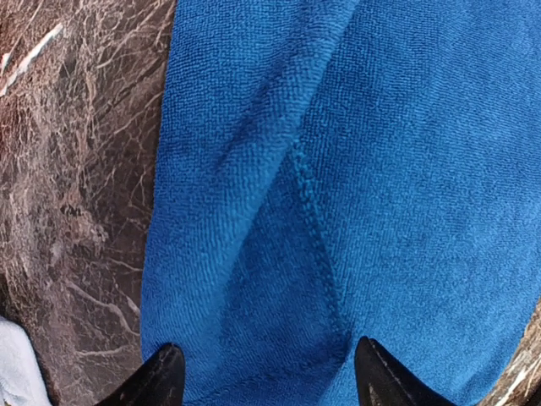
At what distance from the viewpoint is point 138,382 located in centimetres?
6.3

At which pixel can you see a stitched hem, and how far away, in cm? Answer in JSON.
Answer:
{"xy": [313, 220], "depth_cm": 9.2}

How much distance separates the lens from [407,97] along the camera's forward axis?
8.3cm

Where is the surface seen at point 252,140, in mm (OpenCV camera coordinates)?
(-3, -18, 83)

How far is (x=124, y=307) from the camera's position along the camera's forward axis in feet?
0.355

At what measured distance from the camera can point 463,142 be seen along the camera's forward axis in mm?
85

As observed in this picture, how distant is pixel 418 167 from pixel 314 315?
2.46 inches

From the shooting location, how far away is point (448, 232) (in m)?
0.090

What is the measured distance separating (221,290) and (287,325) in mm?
28

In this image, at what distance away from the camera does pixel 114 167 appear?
97 millimetres

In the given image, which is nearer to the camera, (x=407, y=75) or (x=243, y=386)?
(x=407, y=75)

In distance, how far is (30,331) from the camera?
0.118m

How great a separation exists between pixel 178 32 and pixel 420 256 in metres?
0.113

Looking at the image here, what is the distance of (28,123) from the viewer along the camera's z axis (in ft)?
0.314

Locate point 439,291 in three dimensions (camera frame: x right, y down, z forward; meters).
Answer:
(0.068, 0.034, 0.095)

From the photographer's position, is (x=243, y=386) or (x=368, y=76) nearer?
(x=368, y=76)
